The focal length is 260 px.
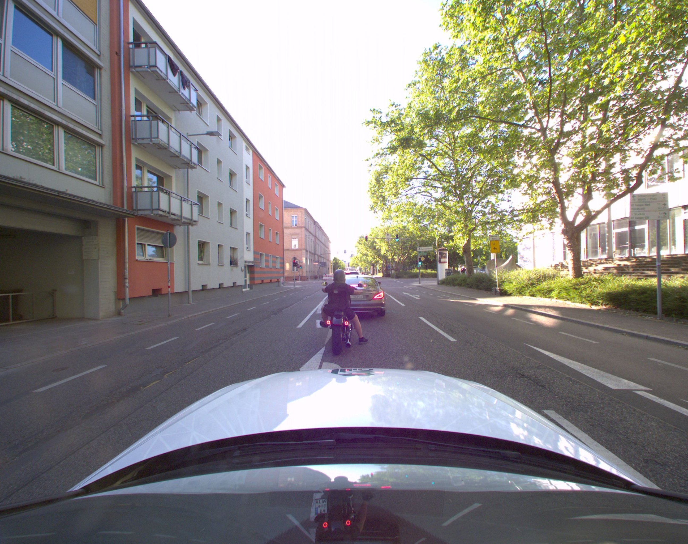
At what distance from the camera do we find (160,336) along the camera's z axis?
6.77m

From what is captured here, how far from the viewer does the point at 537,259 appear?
25.2 m

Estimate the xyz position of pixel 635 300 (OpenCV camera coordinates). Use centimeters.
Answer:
(892, 91, 801)

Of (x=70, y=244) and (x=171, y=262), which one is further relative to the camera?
(x=171, y=262)

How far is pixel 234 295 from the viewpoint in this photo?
17.6 metres

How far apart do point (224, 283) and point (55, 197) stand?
10.5 meters

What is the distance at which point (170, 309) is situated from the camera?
1121 centimetres

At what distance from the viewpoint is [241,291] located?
20.0m

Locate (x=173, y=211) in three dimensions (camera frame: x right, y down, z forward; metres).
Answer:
(-7.34, -2.44, 10.77)

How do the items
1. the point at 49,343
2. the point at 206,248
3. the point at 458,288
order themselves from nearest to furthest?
the point at 49,343 → the point at 206,248 → the point at 458,288

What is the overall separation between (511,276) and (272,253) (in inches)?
854

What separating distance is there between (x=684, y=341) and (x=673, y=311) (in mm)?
2759

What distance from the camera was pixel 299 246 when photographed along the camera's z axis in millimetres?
48684

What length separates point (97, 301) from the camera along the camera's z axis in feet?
29.1

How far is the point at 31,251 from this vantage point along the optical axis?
29.8 feet

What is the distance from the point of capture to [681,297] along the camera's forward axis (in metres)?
7.06

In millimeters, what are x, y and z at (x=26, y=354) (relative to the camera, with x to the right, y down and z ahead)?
(-6690, 1719, 5338)

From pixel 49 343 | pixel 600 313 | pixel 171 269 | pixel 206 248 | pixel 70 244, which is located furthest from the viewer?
pixel 206 248

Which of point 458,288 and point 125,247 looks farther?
point 458,288

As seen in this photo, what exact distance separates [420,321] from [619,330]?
192 inches

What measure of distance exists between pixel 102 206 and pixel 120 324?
12.2 ft

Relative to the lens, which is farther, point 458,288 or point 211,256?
point 458,288

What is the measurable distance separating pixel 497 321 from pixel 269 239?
22.9 meters
